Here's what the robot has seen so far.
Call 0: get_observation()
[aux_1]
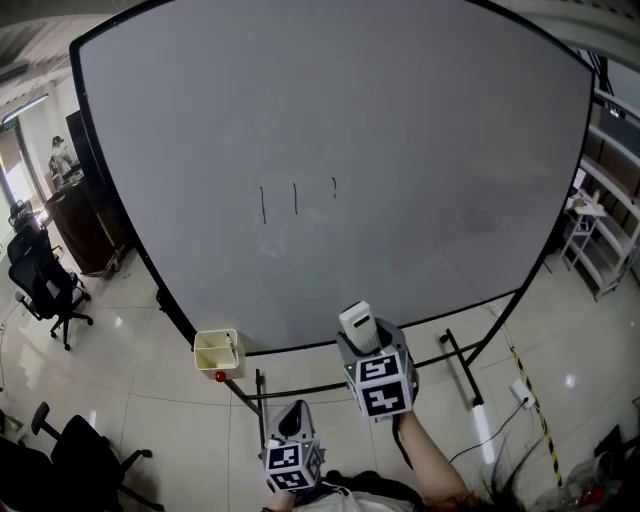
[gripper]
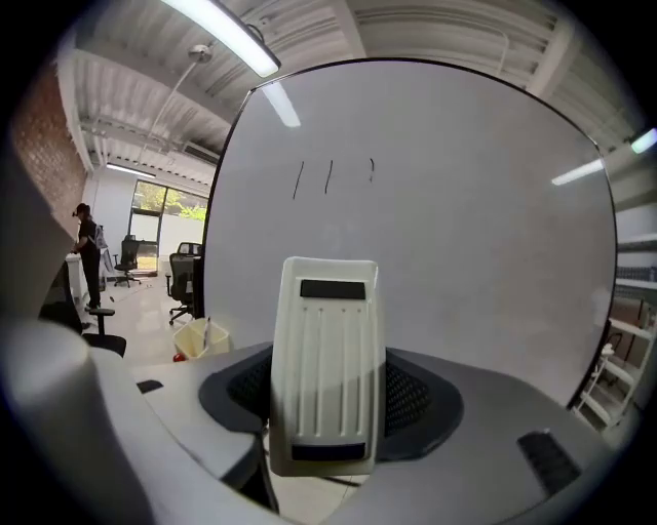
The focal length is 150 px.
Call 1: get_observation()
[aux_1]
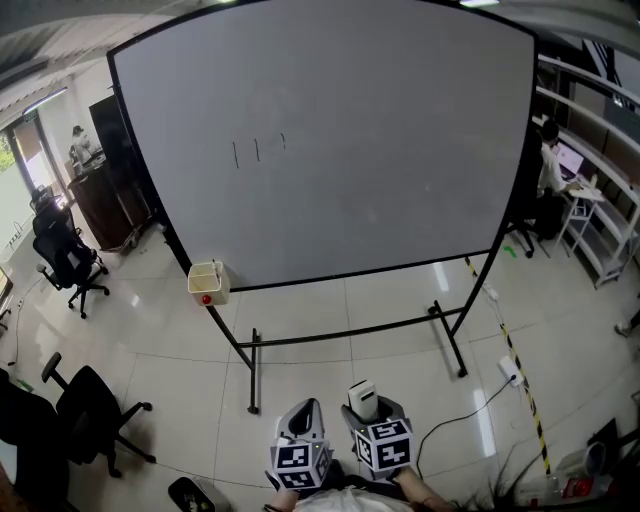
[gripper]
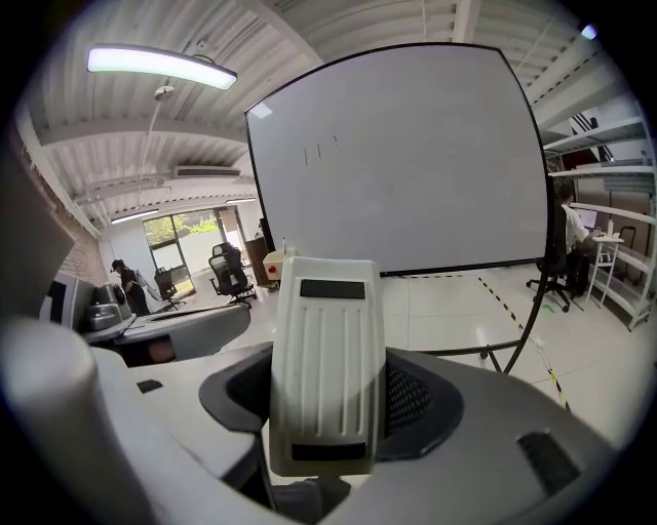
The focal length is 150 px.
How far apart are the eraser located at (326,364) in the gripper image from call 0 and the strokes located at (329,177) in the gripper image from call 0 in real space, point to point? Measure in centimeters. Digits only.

26

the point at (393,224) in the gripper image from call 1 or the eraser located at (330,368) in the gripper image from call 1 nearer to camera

eraser located at (330,368) in the gripper image from call 1

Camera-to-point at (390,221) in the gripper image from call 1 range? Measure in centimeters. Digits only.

50

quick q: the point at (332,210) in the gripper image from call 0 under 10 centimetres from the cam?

no

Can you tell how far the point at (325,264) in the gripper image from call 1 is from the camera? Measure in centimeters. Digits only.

8

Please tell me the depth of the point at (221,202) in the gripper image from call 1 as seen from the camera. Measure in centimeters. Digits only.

357

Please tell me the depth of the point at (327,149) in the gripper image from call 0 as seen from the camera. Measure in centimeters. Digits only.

24

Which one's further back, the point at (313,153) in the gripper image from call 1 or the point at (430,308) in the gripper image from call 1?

point at (430,308) in the gripper image from call 1

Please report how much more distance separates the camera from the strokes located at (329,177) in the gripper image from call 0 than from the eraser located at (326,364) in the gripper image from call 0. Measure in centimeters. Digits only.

16

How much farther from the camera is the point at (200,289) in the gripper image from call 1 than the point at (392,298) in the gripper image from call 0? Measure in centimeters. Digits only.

313

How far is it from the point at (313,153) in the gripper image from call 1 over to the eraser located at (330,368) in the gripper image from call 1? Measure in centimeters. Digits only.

64

